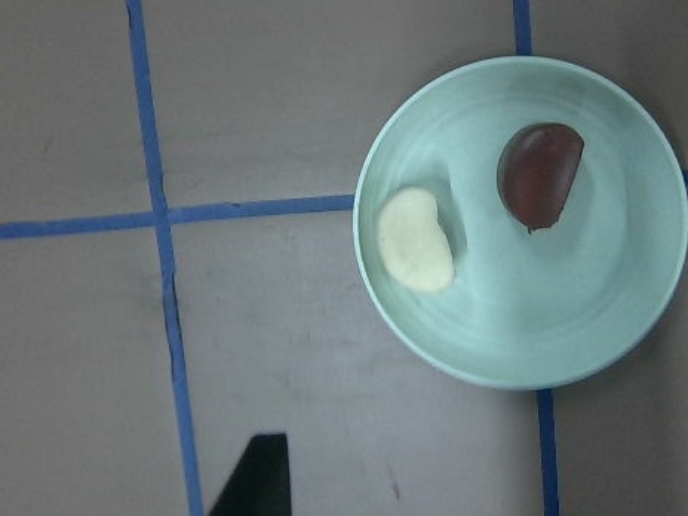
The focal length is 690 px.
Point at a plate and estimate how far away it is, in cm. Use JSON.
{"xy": [541, 307], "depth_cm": 43.9}
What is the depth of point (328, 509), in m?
0.466
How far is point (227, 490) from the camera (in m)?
0.121
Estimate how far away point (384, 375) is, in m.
0.454
